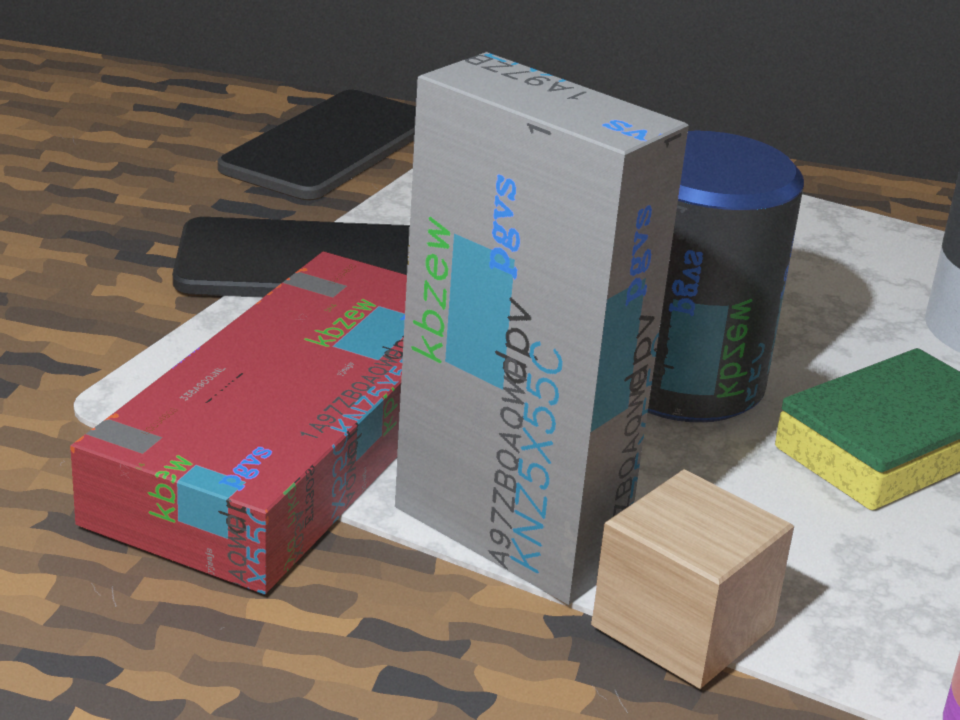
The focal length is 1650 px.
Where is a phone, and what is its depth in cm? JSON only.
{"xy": [323, 145], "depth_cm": 94.4}
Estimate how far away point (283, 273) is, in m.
0.80
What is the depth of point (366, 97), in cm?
101.1
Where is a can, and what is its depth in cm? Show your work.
Pixel: (724, 277)
Edge pixels: (707, 421), (748, 138)
Size in the image = √((748 - 707)² + (421 - 138)²) = 286 px
Actual size ≈ 12.4 cm
Depth = focal length · actual size / size in the image = 1650 · 12.4 / 286 = 71.5 cm
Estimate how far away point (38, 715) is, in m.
0.55
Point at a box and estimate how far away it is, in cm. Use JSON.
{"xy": [256, 429], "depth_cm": 62.8}
